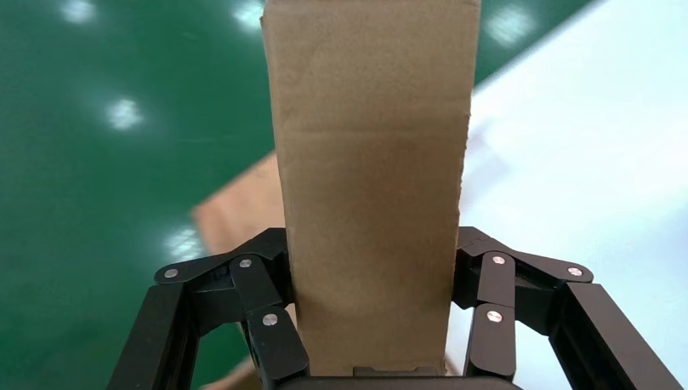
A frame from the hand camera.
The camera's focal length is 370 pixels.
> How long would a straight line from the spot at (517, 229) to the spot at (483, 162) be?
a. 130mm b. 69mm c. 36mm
a.
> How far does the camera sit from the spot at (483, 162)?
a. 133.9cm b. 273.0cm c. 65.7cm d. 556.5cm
c.
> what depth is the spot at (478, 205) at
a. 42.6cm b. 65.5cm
b.
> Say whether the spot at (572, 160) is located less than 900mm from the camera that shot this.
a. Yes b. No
a.
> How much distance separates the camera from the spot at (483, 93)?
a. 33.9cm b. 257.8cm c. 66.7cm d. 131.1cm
c.
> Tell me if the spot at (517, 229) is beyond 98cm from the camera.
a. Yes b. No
b.
